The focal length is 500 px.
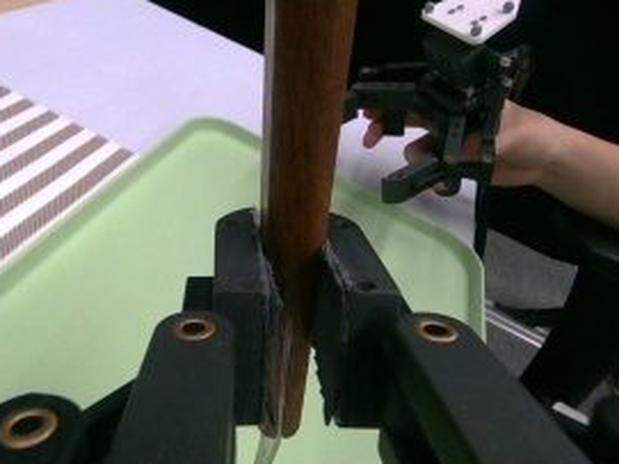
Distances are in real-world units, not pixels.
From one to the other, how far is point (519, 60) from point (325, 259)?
322mm

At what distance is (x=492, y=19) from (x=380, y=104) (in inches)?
3.82

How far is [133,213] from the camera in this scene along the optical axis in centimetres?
31.7

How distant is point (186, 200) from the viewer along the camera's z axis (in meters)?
0.350

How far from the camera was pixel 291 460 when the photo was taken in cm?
24.4

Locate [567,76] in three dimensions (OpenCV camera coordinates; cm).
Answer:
(52.1, -31.9, 108.5)

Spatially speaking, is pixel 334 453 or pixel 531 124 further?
pixel 531 124

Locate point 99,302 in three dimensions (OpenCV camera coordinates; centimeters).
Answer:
(-11.5, 3.9, 26.0)

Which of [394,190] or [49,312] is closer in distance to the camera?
[49,312]

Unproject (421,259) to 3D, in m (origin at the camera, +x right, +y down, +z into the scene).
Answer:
(0.087, 0.022, 0.410)

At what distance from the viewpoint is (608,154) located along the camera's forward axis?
435 millimetres

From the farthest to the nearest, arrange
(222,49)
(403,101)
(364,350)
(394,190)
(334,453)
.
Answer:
1. (222,49)
2. (403,101)
3. (394,190)
4. (334,453)
5. (364,350)

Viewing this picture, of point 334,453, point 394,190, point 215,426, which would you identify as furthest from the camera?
point 394,190

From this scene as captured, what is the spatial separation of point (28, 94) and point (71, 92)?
3.6 cm

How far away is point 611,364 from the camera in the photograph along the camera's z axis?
0.539 m

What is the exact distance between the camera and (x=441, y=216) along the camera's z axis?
0.479m

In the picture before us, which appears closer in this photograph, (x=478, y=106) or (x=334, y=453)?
(x=334, y=453)

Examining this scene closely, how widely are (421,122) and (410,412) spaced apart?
0.380 m

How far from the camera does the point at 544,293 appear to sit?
1.684 meters

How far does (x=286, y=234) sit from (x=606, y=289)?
500mm

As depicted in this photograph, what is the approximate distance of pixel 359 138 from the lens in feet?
1.739

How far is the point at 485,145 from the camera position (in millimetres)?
352

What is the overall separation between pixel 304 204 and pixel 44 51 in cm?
45.1
